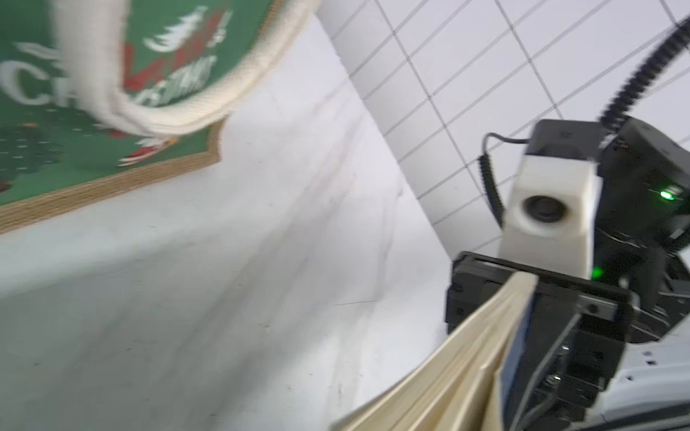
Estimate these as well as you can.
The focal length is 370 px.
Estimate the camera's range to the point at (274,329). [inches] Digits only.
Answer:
12
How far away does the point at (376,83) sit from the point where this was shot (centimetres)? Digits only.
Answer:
78
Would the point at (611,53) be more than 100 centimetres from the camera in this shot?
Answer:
nope
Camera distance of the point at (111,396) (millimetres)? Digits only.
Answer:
202
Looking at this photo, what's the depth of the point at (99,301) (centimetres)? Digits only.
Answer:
22
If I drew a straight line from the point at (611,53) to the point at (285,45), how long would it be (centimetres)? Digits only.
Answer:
59
